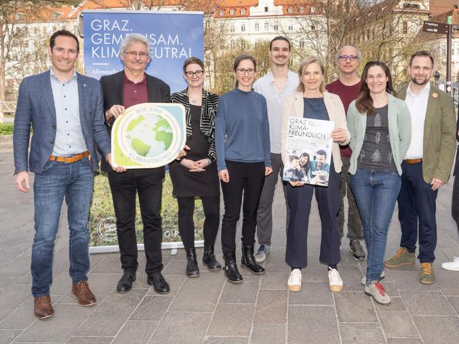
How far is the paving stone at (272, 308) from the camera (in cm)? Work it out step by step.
Opposite edges: (270, 289), (270, 324)
Physical size ≈ 28.3 cm
Size in the image = 324 − 289 = 35 px
Focal length ≈ 440 px
Distance = focal length × physical size ÷ size in the image = 440 × 28.3 ÷ 35 = 355.8 cm
